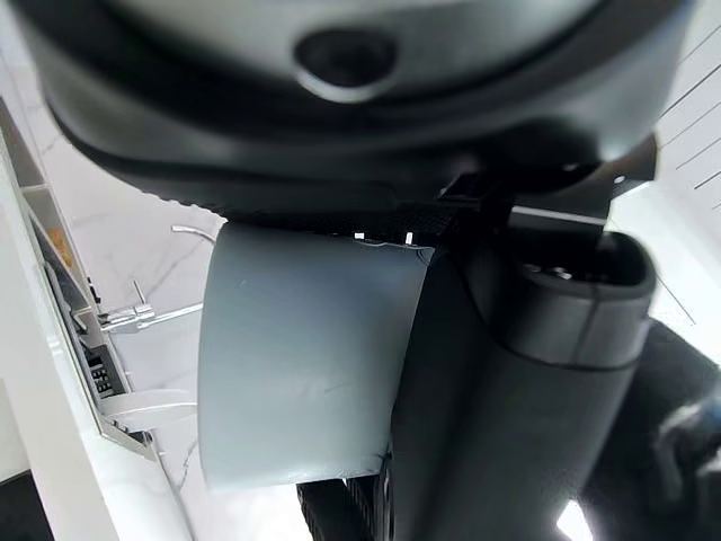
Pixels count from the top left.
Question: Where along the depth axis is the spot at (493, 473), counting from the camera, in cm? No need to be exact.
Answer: 7 cm.

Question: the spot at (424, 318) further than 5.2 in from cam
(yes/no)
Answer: No

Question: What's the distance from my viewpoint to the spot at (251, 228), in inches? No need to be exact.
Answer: Estimated at 3 in.

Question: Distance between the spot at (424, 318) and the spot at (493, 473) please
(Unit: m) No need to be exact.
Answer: About 0.03 m, straight-line.

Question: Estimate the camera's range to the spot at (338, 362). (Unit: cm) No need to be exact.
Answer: It's roughly 8 cm from the lens.

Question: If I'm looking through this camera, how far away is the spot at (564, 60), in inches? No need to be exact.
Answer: 2 in from the camera.

